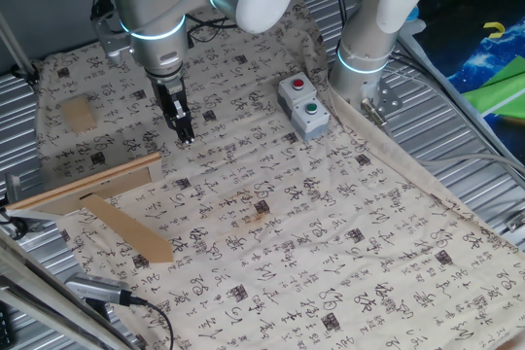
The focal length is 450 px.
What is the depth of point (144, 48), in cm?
70.5
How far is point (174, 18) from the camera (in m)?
0.674
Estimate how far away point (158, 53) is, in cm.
71.3
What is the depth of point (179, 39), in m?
0.716
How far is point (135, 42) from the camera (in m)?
0.699
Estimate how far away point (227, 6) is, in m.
0.633
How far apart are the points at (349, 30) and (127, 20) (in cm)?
55.2
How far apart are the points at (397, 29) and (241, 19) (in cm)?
49.6
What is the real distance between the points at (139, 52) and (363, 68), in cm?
57.3
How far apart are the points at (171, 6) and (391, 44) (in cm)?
57.7
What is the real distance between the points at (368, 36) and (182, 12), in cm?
47.4
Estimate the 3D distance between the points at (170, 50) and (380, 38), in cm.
50.4
